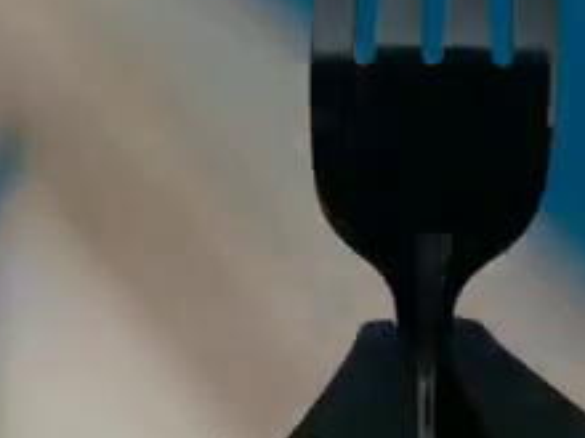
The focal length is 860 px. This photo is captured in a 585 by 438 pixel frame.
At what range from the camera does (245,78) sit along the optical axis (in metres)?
0.288

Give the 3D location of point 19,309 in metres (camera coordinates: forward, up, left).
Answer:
(0.277, -0.028, 0.084)

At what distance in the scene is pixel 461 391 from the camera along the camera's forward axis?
0.085 metres

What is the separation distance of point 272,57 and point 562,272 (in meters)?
0.118

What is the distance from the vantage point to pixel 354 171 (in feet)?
0.328

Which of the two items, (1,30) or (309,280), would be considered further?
(1,30)

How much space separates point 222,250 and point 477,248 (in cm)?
17.5

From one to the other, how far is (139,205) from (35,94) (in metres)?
0.061

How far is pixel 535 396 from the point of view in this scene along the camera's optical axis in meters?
0.081

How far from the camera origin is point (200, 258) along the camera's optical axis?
26.9 centimetres

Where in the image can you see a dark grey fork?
(432, 123)

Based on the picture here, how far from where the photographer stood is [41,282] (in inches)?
10.96

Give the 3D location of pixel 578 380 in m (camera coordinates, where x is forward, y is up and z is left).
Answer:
(0.231, -0.044, -0.078)

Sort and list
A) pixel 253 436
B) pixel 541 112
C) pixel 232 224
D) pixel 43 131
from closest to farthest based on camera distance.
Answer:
pixel 541 112
pixel 253 436
pixel 232 224
pixel 43 131

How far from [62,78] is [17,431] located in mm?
120

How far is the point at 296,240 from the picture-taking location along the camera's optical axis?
0.865 feet

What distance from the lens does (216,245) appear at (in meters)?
0.269
